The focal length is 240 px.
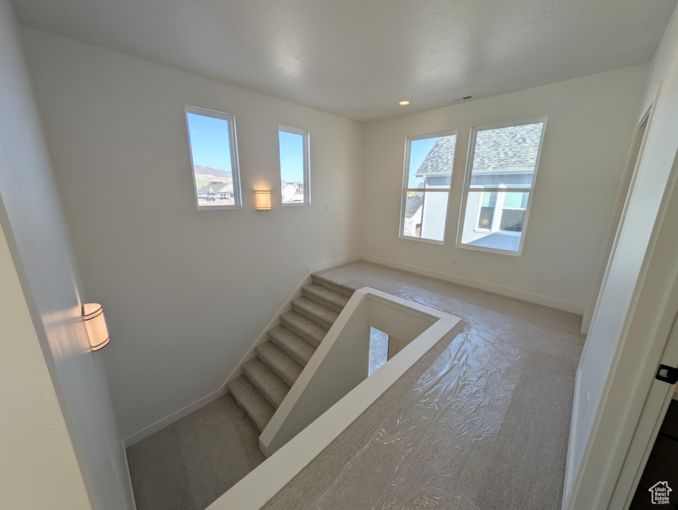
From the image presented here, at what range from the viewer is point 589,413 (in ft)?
3.32

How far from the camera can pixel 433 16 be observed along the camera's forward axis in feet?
5.40

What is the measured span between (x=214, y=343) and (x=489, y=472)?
300 cm

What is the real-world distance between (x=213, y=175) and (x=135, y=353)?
6.82ft

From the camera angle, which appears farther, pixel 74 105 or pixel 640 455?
pixel 74 105

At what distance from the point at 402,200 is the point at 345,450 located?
12.0 ft

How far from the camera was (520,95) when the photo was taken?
2863 millimetres

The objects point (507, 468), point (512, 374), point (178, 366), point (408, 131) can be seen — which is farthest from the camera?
point (408, 131)

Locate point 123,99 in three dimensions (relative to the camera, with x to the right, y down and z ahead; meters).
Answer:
(-1.91, -1.38, 2.15)

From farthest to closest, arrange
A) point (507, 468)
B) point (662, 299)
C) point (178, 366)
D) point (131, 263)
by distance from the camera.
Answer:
point (178, 366) → point (131, 263) → point (507, 468) → point (662, 299)

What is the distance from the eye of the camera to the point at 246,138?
2.98 m

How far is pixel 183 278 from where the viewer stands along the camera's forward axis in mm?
2723

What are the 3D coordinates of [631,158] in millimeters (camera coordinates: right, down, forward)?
(2562, -846, 2119)

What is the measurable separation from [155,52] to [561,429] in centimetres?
412

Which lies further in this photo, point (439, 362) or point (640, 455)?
point (439, 362)

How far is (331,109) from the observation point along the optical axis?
3.62 meters

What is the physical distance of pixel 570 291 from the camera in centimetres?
285

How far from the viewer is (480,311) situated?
2.85 m

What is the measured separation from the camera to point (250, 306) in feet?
11.1

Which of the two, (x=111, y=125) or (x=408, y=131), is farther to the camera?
(x=408, y=131)

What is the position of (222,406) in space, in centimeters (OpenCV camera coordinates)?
(-149, 194, 309)

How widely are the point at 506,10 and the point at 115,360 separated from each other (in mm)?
4292

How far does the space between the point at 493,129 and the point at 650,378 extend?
11.0 feet
